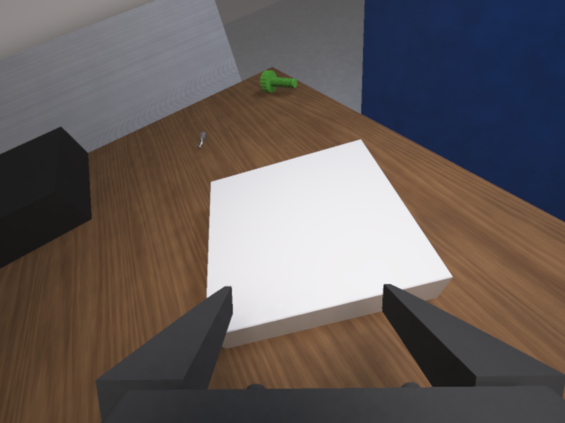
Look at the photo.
[request] Give the 3D distance separating the box at pixel [313, 244] and point [544, 349]. (Unit: centimetres) Reply in plain English.
[reply] Estimated: 17.1 cm.
[request] Give an estimate of the distance between point [274, 386] and the bolt at pixel [202, 139]. (Unit: centimetres) Reply in plain English.
[reply] About 37.4 cm, straight-line.
[request] delta depth point [18, 224] vs point [320, 178] in centimetres? Reply in plain English.
[reply] That's about 6.4 cm.
[request] Tell me the distance between point [8, 116] and point [41, 165]. (Unit: centimetres) Reply in plain English.
[reply] About 50.4 cm, straight-line.
[request] How far away from the viewer does the box at pixel [313, 244] sit in centimetres? Reply in plain English.
[reply] 20.9 cm or so.
[request] Please report the distance between the lens and the bolt at pixel [202, 139]. (Unit: centimetres) Reply in plain English.
[reply] Roughly 42.5 cm from the viewpoint.
